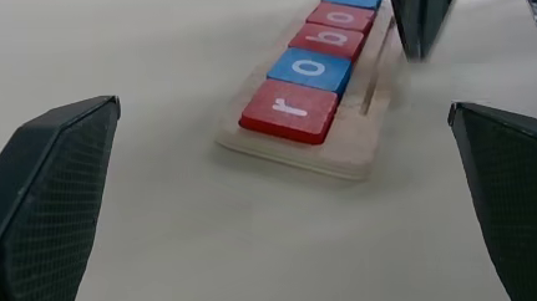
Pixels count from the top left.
- Teleop here, how wide is the red block near <289, 111> so I can set the jaws? Tell me briefly.
- About 32 millimetres, judging by the image.
- the blue block near <303, 67> vs the pale light-wood narrow tray near <344, 157>, which is further away
Answer in a sentence.
- The blue block is the more distant one.
- Say the depth of the red block near <289, 111>. Tell me briefly.
- Looks like 187 millimetres.
